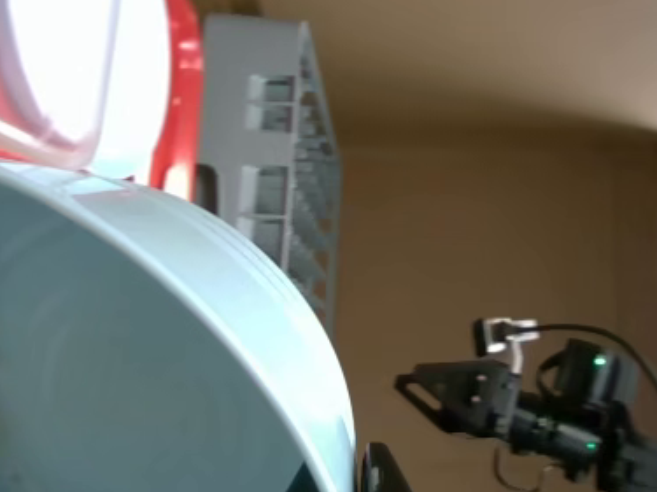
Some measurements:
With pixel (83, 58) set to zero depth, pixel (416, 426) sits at seven hundred thirty-eight millimetres.
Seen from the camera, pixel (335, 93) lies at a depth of nine hundred thirty-six millimetres.
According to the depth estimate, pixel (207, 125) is five hundred seventy millimetres from the camera.
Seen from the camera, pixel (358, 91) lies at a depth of nine hundred twenty-four millimetres.
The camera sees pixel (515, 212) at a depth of one thousand one hundred thirty millimetres.
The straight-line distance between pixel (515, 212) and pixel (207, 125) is seven hundred forty-nine millimetres.
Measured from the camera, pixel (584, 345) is five hundred sixty millimetres away.
